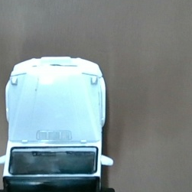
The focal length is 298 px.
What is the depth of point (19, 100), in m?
0.139
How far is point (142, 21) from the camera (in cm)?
16.9
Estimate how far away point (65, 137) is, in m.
0.138
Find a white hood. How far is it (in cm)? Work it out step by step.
Pixel: (54, 109)
Opposite edges: (55, 57), (55, 143)
Apparent span = 143 - 57 = 86 px
Real span ≈ 4.1 cm
Depth = focal length × real span / apparent span = 298 × 4.1 / 86 = 14.2 cm
